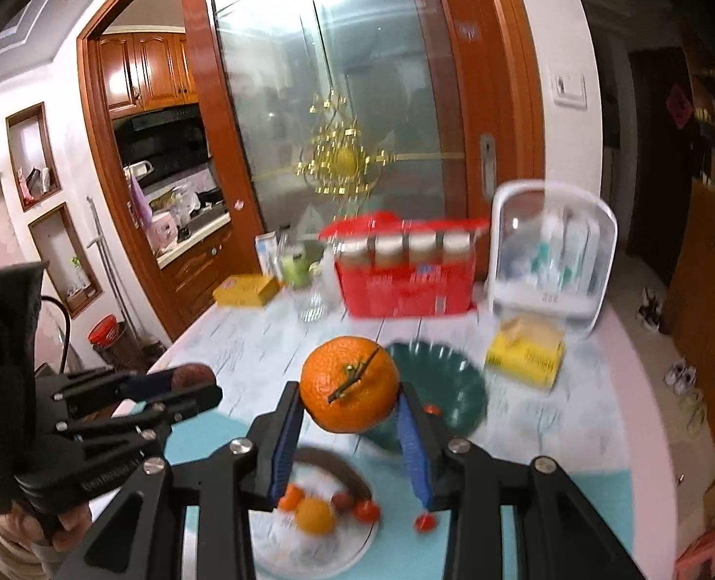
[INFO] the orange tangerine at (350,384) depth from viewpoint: 98 millimetres
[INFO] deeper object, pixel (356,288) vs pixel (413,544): pixel (356,288)
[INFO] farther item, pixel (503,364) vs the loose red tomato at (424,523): pixel (503,364)
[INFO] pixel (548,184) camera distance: 449 millimetres
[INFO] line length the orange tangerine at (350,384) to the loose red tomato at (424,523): 316 millimetres
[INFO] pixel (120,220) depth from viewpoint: 1049 millimetres
